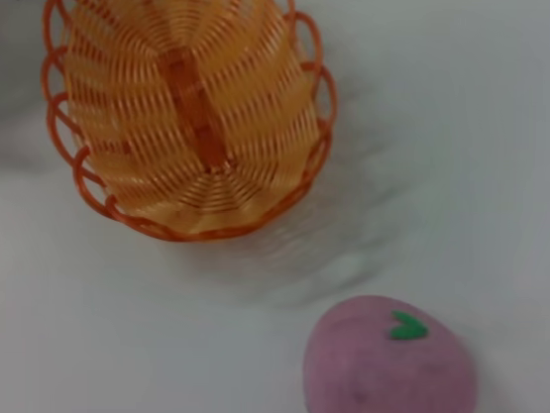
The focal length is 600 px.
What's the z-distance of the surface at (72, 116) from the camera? 27 cm, roughly.
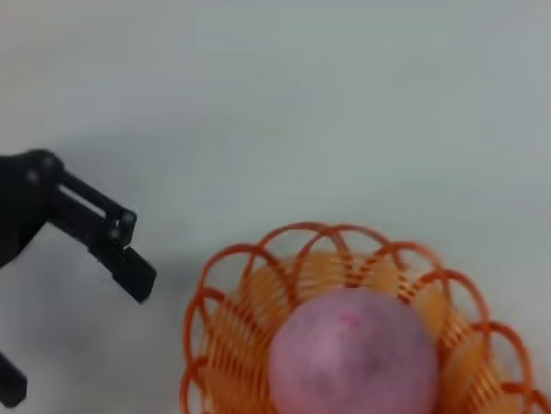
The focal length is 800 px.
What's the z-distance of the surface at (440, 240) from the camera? 39 cm, roughly.
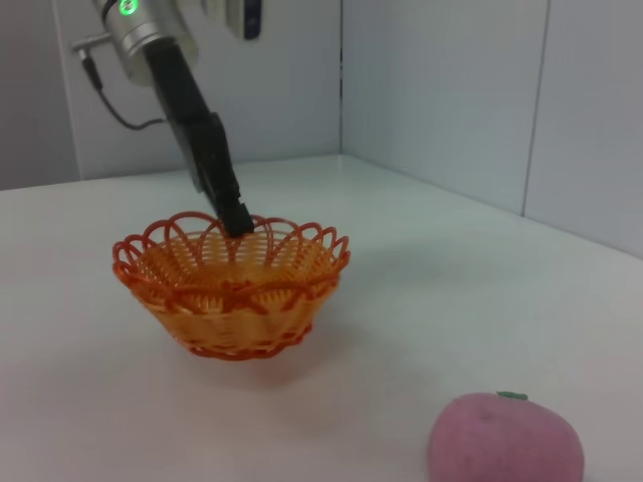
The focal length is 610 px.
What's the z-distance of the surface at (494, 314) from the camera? 44 cm, roughly.
